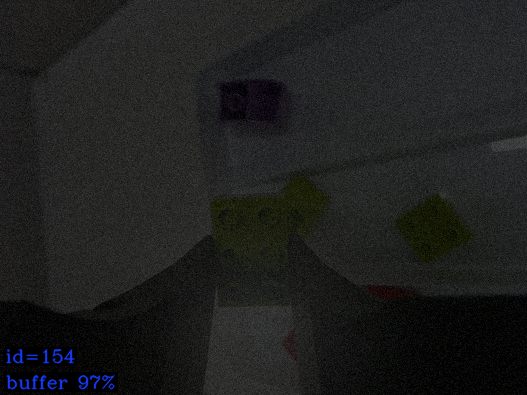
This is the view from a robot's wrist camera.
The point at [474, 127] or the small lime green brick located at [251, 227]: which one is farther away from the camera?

The point at [474, 127] is farther.

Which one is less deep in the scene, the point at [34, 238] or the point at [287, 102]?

Pretty sure it's the point at [287, 102].

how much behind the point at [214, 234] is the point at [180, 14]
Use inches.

8.1 inches more distance.

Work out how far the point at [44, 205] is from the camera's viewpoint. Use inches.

I'd say 22.3 inches.

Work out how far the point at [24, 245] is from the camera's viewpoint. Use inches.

Its depth is about 23.5 inches.

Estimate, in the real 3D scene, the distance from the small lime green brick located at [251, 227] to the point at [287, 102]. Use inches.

My estimate is 6.3 inches.

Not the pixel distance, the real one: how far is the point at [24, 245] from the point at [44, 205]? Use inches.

Straight line: 3.9 inches.

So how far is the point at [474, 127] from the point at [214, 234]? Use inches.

About 6.5 inches, straight-line.

